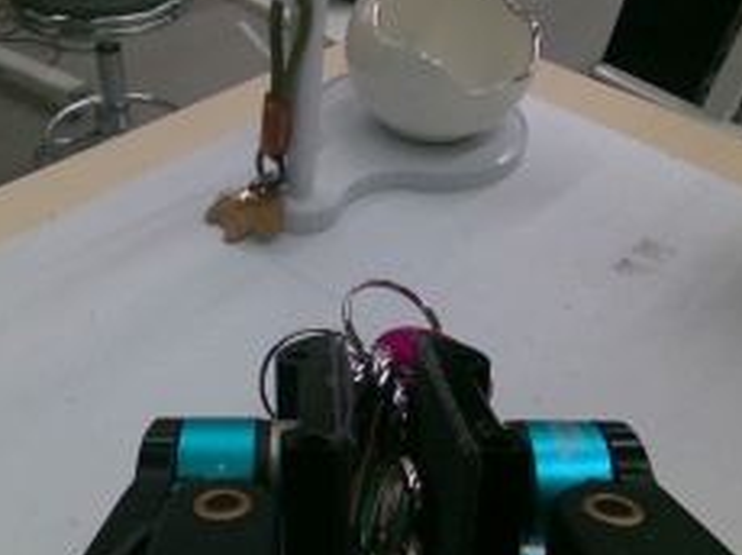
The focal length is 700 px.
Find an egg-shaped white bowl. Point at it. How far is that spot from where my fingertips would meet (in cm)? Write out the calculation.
Where the fingertips would meet: at (373, 400), depth ≈ 11.2 cm
Egg-shaped white bowl: at (440, 30), depth ≈ 51.9 cm
Ahead = object depth − fingertip depth = 51.9 − 11.2 = 40.7 cm
Right of the fingertips ≈ 8.9 cm
Down from the fingertips ≈ -25.1 cm
Distance = √(ahead² + right² + down²) = √(40.7² + 8.9² + (-25.1)²) = 48.6 cm
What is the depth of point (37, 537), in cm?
29.9
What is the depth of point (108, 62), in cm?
134.4
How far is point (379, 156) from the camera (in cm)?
50.3
